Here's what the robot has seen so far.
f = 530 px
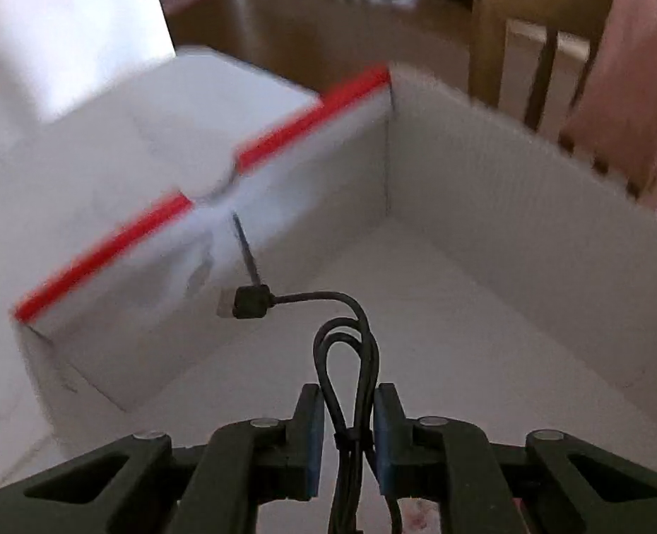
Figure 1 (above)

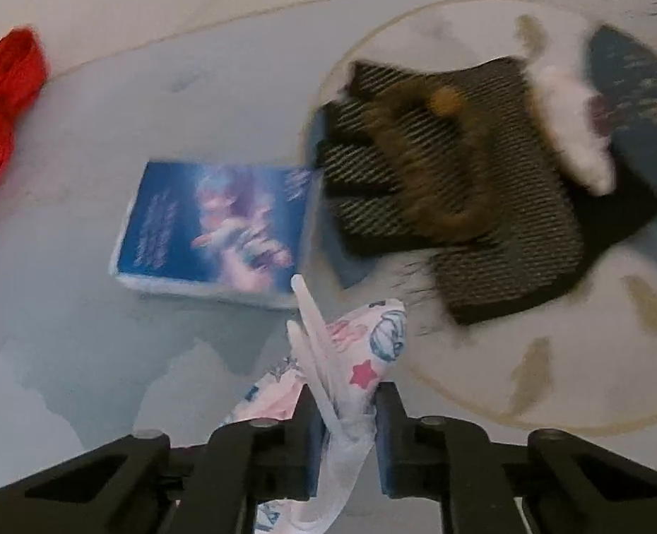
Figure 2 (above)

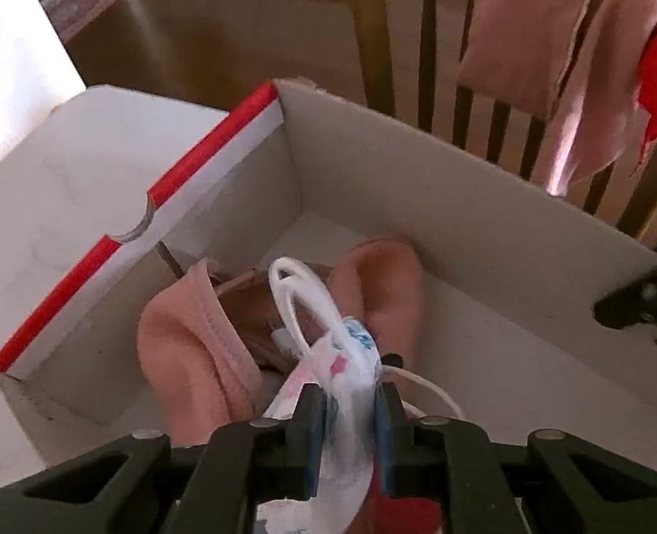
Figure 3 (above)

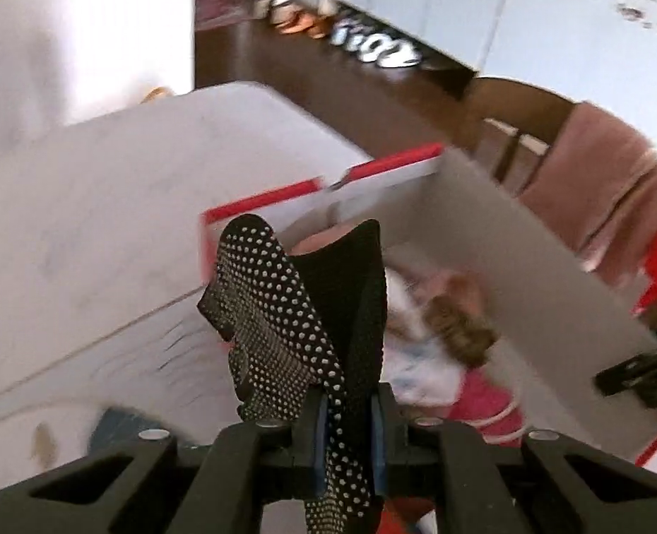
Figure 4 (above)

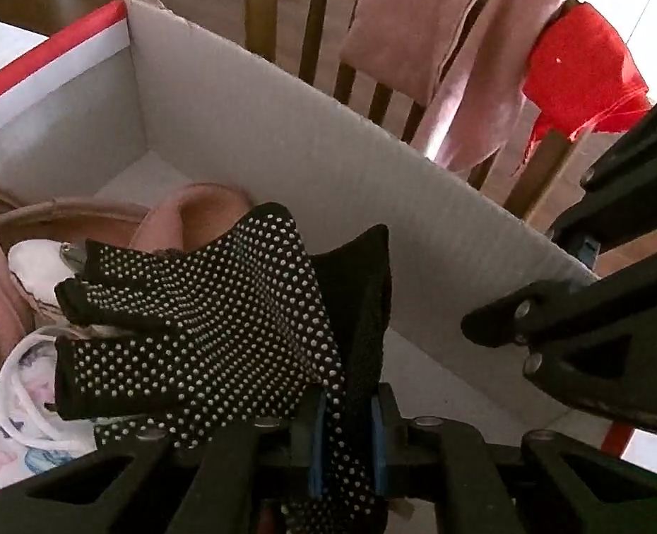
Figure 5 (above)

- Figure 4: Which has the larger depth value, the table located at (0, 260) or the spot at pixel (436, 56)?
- The spot at pixel (436, 56) is deeper.
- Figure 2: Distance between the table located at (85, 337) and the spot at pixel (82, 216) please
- About 60 millimeters.
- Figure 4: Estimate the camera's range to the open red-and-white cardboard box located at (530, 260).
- It's about 368 millimeters away.
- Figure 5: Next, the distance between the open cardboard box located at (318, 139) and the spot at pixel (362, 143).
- ~22 millimeters
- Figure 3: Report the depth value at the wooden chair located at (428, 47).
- I'd say 621 millimeters.
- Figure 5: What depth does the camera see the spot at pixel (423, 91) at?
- Maybe 571 millimeters.
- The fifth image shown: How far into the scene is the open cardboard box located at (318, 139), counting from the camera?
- It's about 201 millimeters away.
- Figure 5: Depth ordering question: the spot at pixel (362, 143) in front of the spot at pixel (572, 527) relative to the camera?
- no
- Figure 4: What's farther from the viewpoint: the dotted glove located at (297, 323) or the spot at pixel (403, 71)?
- My answer is the spot at pixel (403, 71).
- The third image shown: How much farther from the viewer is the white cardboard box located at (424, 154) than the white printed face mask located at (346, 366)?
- Just about 104 millimeters.
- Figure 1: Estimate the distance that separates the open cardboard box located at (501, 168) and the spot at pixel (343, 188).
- Approximately 82 millimeters.
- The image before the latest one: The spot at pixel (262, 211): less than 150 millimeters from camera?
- no
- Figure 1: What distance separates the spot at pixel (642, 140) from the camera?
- It's roughly 490 millimeters from the lens.
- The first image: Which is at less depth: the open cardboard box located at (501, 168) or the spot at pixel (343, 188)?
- The open cardboard box located at (501, 168) is closest.
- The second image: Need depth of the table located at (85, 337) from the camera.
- It's 207 millimeters away.
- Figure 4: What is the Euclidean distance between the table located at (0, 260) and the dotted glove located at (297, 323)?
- Somewhere around 389 millimeters.
